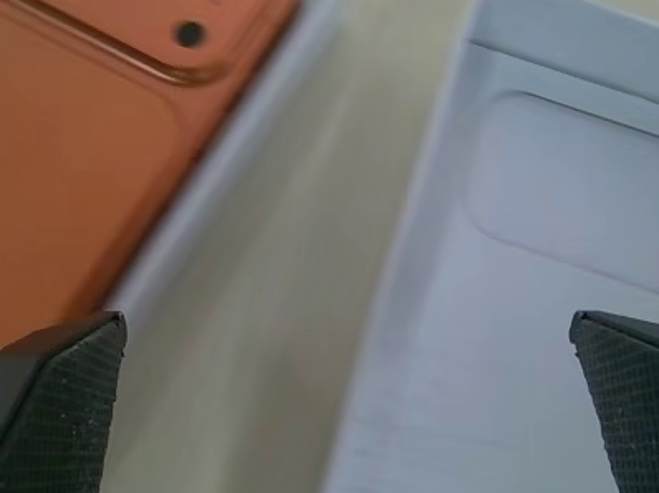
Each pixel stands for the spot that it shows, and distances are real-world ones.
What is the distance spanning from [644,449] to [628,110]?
0.124m

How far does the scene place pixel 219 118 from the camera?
0.479 ft

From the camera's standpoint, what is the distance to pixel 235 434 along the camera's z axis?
137 millimetres

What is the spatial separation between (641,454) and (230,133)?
0.103 meters

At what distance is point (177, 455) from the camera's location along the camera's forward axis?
13.3cm

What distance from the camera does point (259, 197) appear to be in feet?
0.524

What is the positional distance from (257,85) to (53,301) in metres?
0.068

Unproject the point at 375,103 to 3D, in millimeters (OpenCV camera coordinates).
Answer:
(12, -37, 174)

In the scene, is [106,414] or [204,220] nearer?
[106,414]

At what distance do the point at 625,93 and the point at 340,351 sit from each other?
0.107 m

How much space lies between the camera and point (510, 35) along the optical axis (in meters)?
0.181

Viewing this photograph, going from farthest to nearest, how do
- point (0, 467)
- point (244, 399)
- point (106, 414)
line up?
point (244, 399)
point (106, 414)
point (0, 467)

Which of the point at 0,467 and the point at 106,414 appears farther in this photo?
the point at 106,414

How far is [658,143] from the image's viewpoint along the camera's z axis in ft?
0.588

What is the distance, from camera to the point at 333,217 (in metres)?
0.160

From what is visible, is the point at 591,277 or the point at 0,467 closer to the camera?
the point at 0,467

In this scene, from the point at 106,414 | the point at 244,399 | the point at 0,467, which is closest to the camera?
the point at 0,467

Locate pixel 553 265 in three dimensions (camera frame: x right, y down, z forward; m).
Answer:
(0.054, 0.005, 0.162)

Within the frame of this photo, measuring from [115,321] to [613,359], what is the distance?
72 millimetres

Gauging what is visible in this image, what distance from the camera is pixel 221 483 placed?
0.433 ft

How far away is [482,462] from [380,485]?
0.023 meters

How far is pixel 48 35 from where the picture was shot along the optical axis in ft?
0.483

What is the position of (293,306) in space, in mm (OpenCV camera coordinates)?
(-8, 14, 150)
